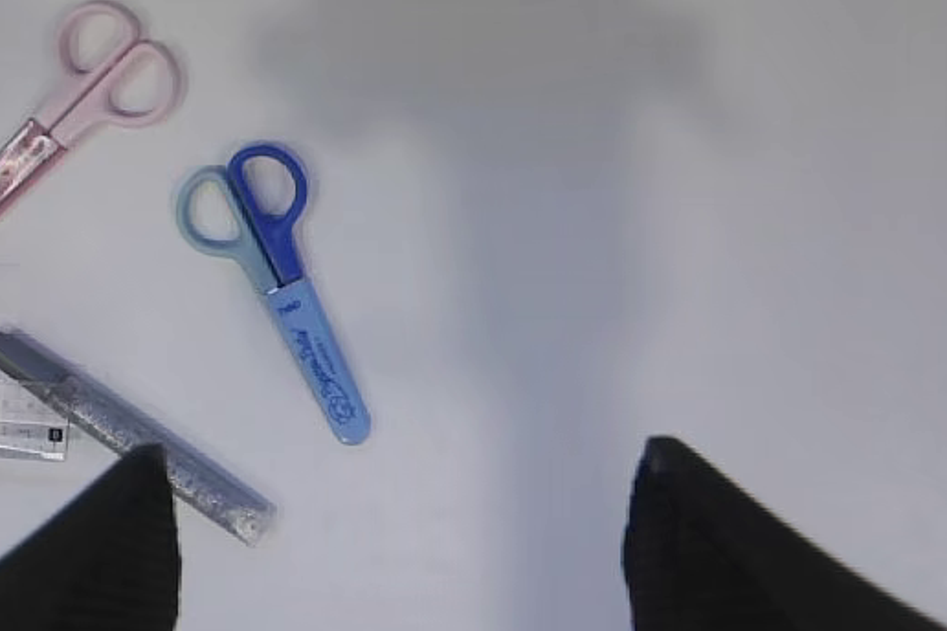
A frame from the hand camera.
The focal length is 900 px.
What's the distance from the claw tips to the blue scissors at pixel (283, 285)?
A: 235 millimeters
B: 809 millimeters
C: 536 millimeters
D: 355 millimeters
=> A: 235 millimeters
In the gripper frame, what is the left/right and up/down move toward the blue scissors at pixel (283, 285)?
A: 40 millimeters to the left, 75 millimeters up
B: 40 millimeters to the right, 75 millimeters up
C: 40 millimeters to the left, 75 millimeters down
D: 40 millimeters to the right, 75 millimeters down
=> C: 40 millimeters to the left, 75 millimeters down
